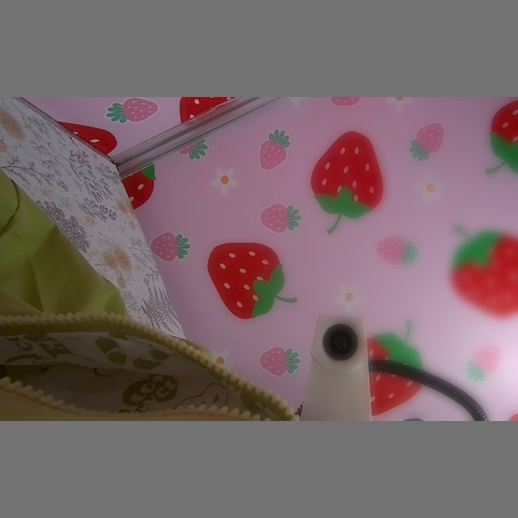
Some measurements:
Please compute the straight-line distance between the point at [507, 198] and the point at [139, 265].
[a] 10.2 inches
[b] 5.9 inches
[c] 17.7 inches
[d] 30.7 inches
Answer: d
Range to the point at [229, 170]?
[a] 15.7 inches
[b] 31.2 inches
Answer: b
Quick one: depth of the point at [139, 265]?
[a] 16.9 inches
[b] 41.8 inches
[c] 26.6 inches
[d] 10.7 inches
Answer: c
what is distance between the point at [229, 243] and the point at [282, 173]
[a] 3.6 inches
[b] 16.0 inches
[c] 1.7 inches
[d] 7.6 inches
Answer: d
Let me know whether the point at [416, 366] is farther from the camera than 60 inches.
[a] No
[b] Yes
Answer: a
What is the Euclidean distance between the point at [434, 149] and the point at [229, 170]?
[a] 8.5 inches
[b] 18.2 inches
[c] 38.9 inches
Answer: b
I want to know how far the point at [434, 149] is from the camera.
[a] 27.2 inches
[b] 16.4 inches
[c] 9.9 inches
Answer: a
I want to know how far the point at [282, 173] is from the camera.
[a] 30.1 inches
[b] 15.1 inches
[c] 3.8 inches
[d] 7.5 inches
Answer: a
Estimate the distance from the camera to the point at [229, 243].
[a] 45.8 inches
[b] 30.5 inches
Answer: b
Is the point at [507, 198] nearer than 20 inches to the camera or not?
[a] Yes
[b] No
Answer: b
